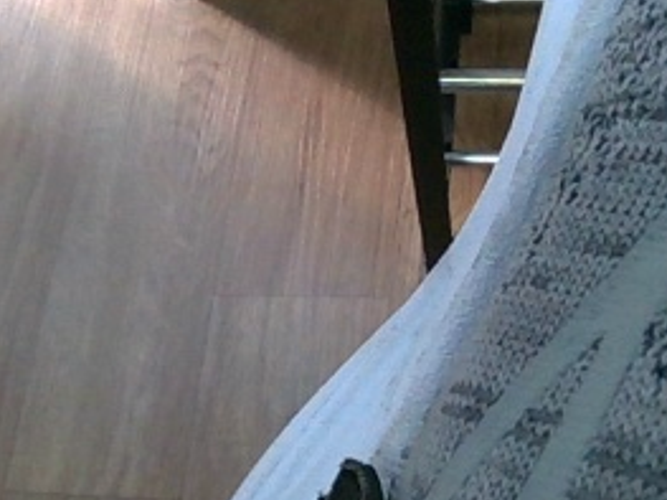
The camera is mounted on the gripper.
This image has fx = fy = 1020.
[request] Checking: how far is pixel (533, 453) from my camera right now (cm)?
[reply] 7.5 centimetres.
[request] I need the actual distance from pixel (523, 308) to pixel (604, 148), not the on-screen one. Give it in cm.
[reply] 1.5 centimetres.
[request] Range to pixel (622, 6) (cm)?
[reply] 9.3 centimetres.
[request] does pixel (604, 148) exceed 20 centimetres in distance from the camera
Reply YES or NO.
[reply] NO.
